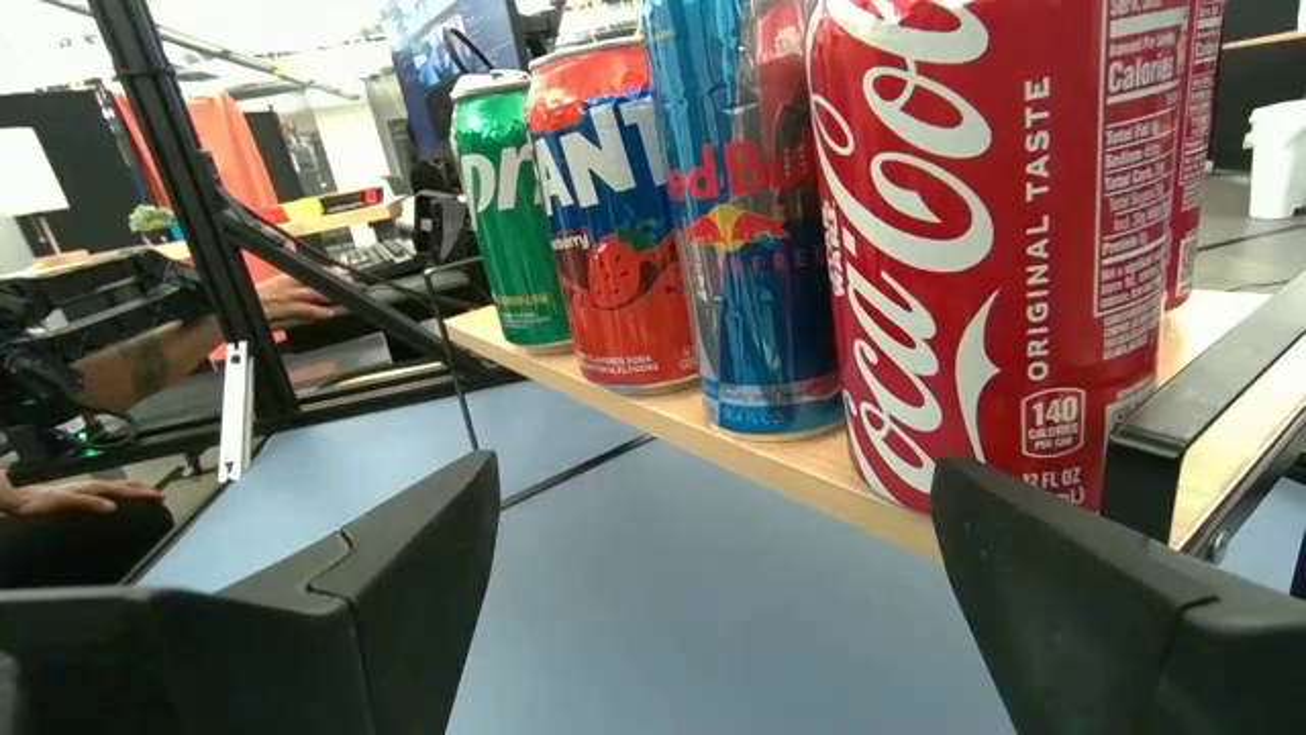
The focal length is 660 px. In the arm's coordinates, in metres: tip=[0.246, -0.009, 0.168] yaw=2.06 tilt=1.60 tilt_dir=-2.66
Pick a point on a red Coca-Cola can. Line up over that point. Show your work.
Red Coca-Cola can: at (980, 227)
Going straight down, the gripper lands: below the picture
Error right in the picture ≈ 0.062 m
Error up in the picture ≈ 0.043 m
Picture right, in the arm's axes = (cos(yaw), sin(yaw)) = (cos(2.06), sin(2.06)) = (-0.470, 0.883)
Picture up, in the arm's axes = (-sin(yaw), cos(yaw)) = (-0.883, -0.470)
Move = error right · picture right + error up · picture up = 0.062 · (-0.470, 0.883) + 0.043 · (-0.883, -0.470) = (-0.067, 0.035) m
Target = tip + move = (0.246, -0.009) + (-0.067, 0.035) = (0.179, 0.026) m
Length of the move = √((-0.067)² + 0.035²) = 0.076 m
Lined up before moving (within 0.02 m)? 0.076 ≥ 0.02, so no
